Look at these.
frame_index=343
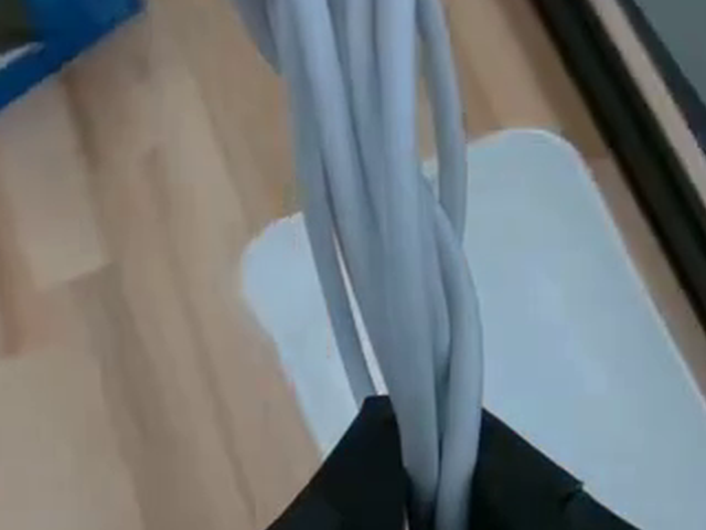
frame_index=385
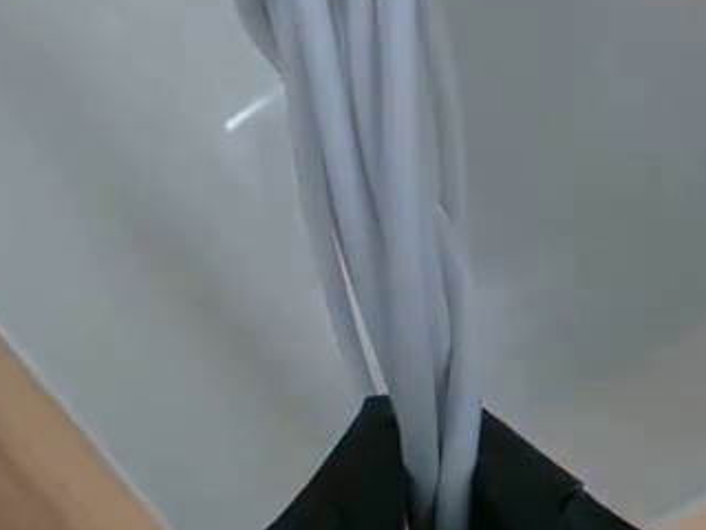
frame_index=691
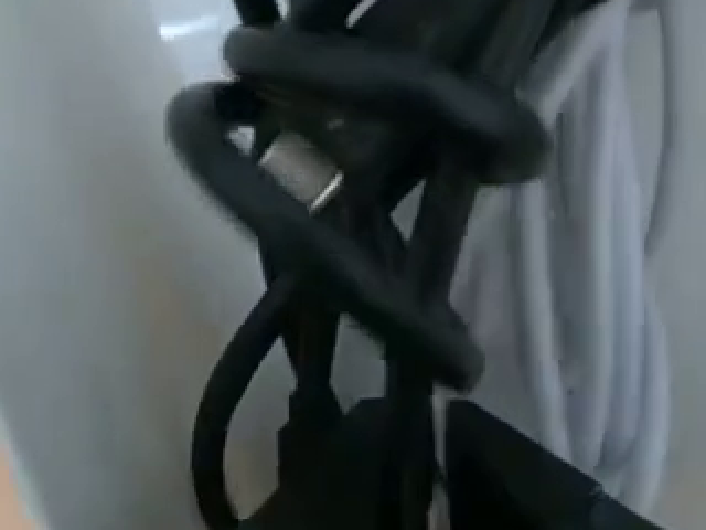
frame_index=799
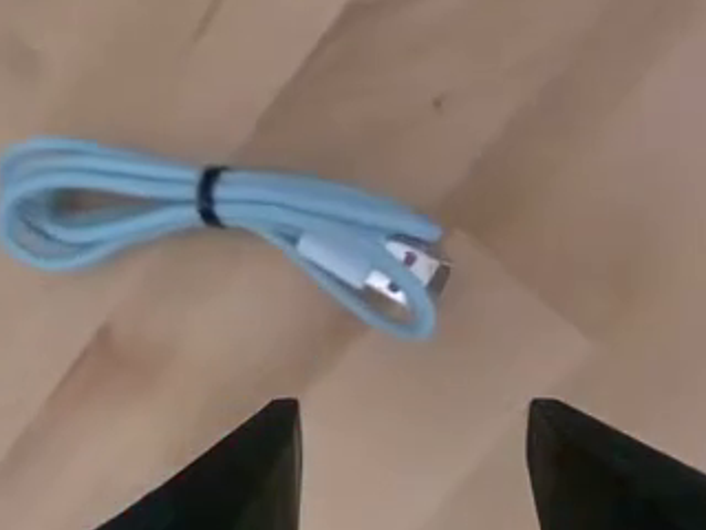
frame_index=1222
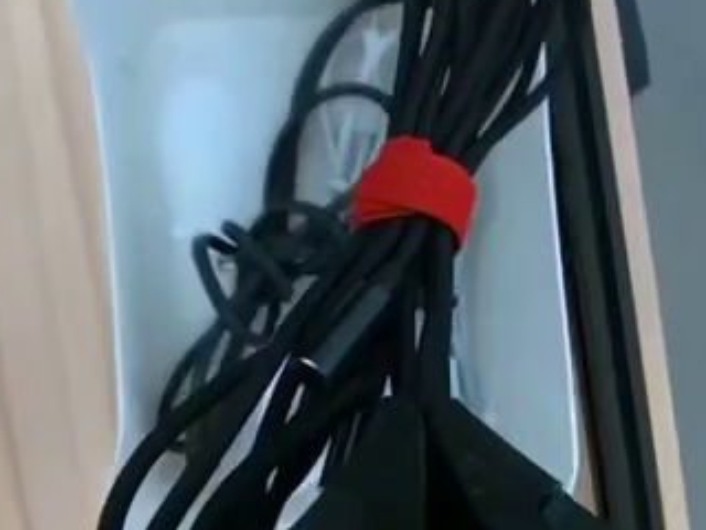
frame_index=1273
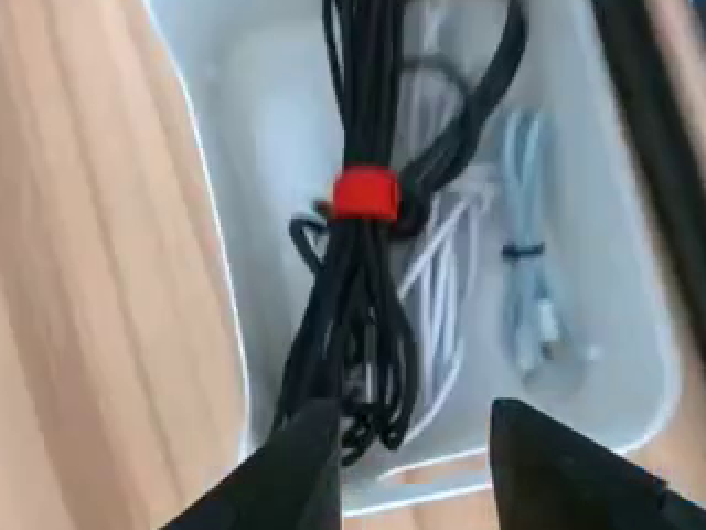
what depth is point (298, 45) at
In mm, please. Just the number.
310
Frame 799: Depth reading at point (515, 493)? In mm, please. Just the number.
163
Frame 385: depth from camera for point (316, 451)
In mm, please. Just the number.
183
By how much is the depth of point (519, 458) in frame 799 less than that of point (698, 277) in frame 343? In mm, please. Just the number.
183
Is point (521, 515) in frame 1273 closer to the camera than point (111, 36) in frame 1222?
yes
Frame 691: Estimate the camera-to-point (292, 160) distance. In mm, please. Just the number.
98
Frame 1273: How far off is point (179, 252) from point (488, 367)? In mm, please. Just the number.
139
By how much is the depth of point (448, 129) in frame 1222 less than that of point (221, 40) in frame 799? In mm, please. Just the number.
38
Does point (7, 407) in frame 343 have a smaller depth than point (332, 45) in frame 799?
no
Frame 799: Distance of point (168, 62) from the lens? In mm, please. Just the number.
177
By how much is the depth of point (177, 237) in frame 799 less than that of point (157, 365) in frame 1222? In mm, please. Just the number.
101
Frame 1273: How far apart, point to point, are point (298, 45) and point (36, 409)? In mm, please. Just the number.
192
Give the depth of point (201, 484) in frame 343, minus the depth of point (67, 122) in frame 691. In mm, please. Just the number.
194
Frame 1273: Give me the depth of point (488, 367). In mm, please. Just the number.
290
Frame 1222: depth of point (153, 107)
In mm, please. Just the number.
286
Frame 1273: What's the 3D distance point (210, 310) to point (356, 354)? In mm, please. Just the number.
83
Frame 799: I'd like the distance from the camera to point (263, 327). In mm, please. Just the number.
175
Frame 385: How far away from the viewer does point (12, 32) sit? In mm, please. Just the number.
164
